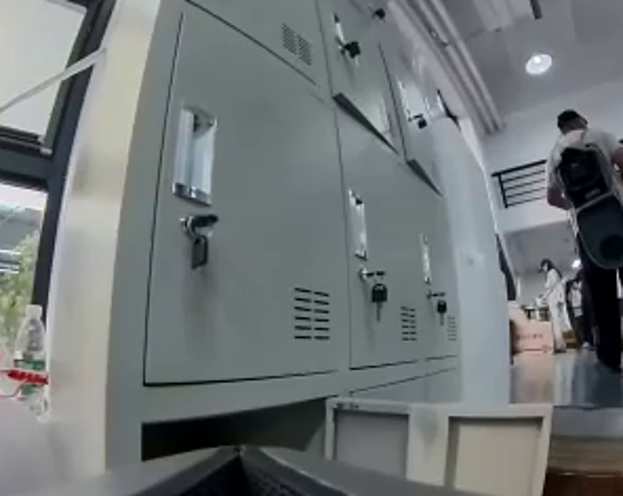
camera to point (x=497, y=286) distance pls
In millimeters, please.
1140 millimeters

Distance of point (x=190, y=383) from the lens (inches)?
9.4 inches

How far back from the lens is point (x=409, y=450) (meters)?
0.324 meters

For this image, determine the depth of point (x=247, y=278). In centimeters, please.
31.2 centimeters

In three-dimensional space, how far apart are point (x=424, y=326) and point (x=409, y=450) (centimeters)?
35.9 centimeters

